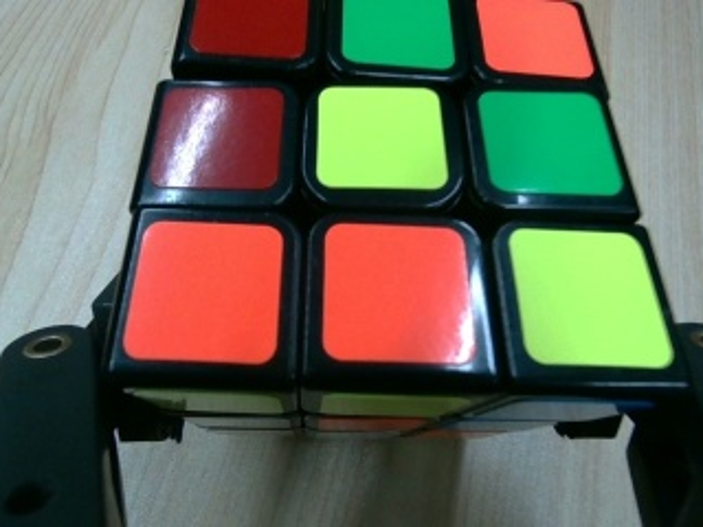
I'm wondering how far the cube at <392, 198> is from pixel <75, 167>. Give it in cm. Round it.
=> 12
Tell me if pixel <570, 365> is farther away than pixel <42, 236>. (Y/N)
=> N.
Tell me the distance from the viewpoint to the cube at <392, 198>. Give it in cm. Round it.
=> 7
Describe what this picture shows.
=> A puzzle cube with mixed coloured stickers sits between two black gripper fingers above a pale wood-grain surface.
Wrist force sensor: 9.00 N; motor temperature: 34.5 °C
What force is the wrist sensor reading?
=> The wrist force sensor reads 9.00 N.
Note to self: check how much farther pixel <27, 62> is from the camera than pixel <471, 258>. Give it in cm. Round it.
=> 9
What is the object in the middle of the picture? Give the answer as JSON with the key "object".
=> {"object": "puzzle cube"}
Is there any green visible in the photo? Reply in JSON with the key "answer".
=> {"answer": "yes"}
